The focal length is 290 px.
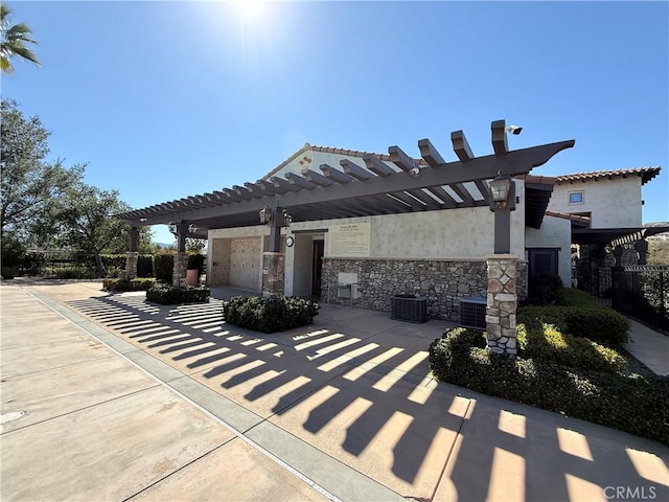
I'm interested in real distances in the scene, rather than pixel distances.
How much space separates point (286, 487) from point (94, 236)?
86.4 ft

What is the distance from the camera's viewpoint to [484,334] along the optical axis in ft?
15.2

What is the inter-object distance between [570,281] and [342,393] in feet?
32.8

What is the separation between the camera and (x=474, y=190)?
27.8 ft

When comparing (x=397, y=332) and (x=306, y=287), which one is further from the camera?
(x=306, y=287)

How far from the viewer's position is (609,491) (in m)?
2.22

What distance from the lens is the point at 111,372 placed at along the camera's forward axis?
4.30 metres

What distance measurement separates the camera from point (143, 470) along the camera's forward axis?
2355mm

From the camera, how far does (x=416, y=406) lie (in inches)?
137

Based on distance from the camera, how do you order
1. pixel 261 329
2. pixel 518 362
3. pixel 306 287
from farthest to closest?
pixel 306 287 > pixel 261 329 > pixel 518 362

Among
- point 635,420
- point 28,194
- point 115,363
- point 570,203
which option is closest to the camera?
point 635,420

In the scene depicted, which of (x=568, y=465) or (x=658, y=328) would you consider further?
(x=658, y=328)

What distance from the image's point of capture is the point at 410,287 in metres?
9.20

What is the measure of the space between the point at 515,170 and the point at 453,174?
0.91 m

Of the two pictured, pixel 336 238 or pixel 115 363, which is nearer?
pixel 115 363

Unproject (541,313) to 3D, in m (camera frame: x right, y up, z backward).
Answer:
(4.24, -1.27, -5.89)

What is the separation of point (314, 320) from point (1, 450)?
5902 millimetres

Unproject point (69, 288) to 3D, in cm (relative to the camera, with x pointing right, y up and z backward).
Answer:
(-1353, -189, -1471)

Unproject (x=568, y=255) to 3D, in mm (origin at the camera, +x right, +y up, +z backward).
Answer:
(7780, -157, -9594)

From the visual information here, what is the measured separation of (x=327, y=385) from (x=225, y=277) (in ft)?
48.1

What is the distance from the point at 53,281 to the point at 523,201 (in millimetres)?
24588

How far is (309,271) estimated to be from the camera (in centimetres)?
1330

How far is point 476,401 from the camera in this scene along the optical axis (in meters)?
3.67
